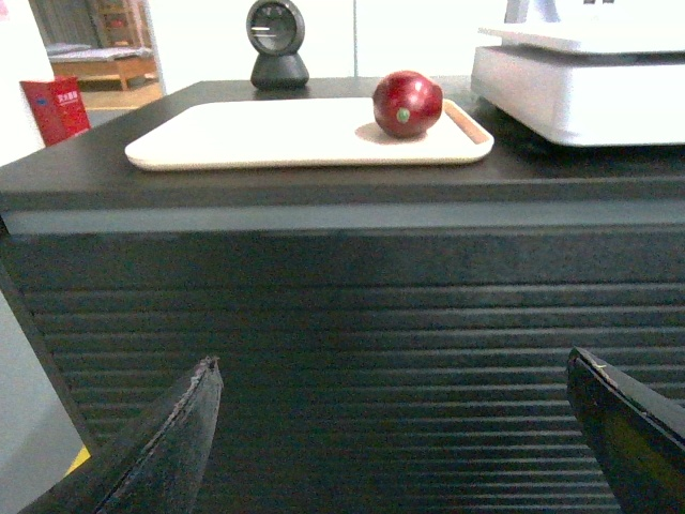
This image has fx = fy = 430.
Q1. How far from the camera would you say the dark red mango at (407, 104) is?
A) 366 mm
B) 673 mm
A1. A) 366 mm

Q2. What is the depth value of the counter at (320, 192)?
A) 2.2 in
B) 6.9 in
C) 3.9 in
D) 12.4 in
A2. D) 12.4 in

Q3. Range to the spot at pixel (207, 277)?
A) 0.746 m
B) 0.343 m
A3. B) 0.343 m

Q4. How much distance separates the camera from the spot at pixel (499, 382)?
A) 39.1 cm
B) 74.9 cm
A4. A) 39.1 cm

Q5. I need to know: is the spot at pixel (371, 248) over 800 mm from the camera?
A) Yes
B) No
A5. B) No

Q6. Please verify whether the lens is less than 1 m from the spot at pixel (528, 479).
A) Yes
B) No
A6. A) Yes

